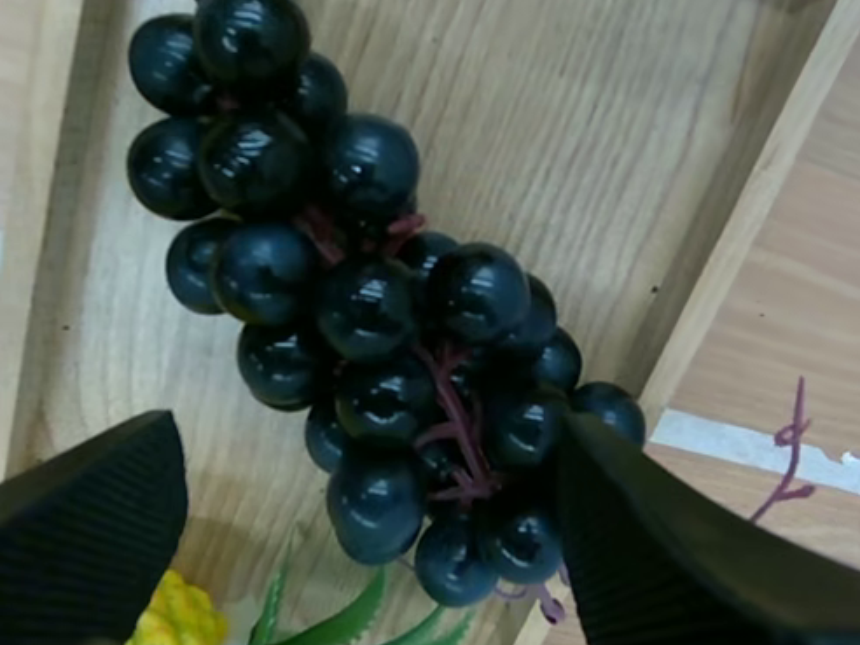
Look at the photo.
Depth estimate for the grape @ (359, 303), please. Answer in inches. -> 4.9 in
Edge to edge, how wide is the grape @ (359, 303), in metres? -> 0.019 m
